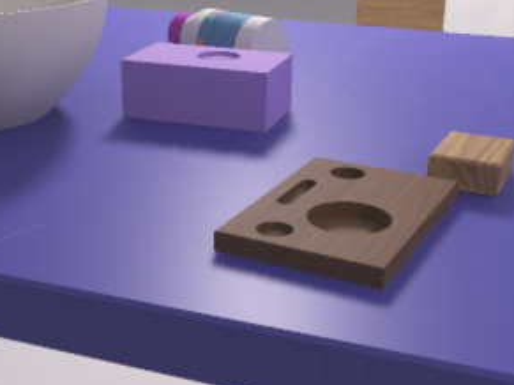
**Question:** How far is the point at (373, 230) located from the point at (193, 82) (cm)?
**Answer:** 18.2 cm

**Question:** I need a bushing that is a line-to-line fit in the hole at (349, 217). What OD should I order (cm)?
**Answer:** 3.7 cm

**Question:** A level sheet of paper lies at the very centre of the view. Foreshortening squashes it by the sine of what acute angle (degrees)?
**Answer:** 21°

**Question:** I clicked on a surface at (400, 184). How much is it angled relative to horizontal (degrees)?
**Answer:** 0°

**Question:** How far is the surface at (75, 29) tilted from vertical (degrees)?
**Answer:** 10°

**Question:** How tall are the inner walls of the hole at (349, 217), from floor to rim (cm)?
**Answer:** 0.8 cm

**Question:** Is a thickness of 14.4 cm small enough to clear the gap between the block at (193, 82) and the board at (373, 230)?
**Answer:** no

